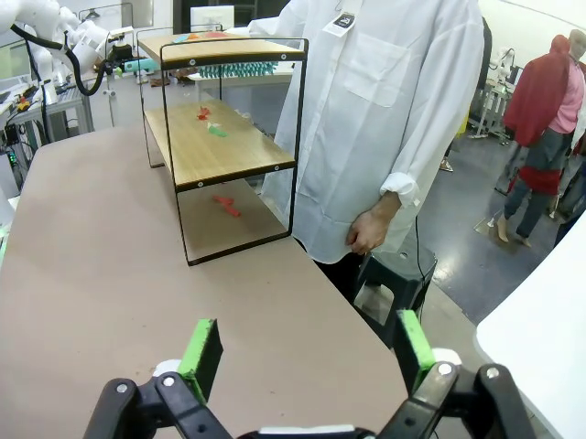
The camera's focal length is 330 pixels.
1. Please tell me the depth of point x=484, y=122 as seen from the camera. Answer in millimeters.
About 3986 millimeters.
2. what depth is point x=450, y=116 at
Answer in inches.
About 22.5 inches.
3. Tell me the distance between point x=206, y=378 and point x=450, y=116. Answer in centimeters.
About 63.2 centimeters.
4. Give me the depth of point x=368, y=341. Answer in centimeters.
About 46.0 centimeters.
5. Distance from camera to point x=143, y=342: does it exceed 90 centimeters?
No.
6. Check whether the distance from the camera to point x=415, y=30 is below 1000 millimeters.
Yes.
